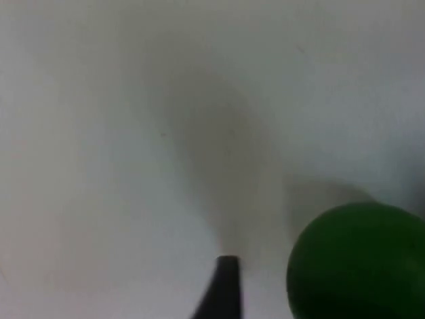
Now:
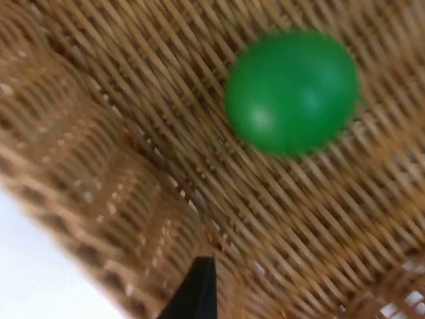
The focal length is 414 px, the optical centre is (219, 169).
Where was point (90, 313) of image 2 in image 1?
out of view
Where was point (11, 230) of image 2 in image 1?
out of view
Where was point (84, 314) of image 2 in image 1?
out of view
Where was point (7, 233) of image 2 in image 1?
out of view
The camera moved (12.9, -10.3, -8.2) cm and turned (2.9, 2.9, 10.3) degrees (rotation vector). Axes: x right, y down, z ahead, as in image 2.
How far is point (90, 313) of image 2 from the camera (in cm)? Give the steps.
Same point in image 1: out of view, so can't triangulate
Estimated depth ~ 20.7 cm
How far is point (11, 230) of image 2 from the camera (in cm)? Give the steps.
Same point in image 1: out of view, so can't triangulate
Estimated depth ~ 20.1 cm
